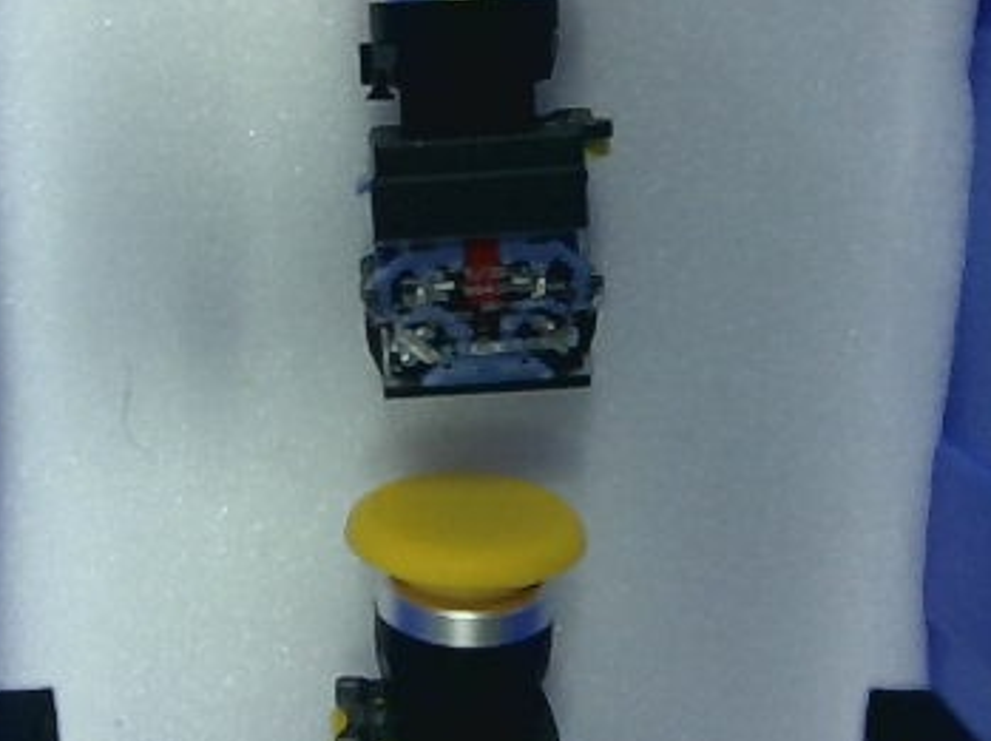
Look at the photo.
### From end to end, how long is the yellow cap?
~1.5in.

